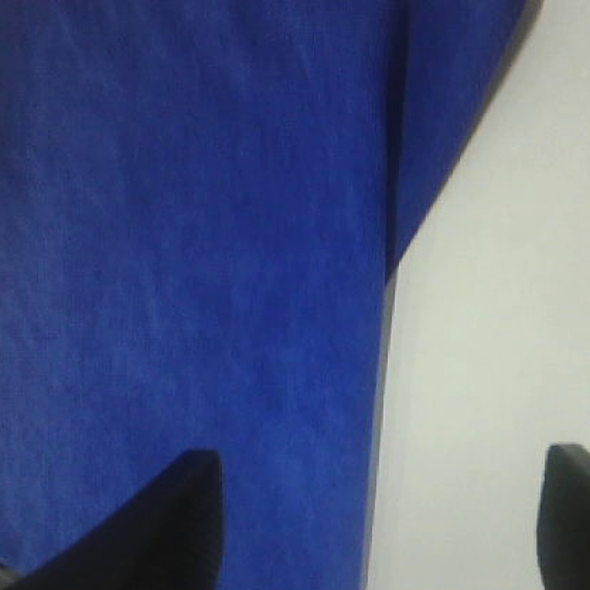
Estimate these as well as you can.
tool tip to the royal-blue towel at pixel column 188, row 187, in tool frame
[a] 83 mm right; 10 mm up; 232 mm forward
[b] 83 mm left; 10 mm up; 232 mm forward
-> b
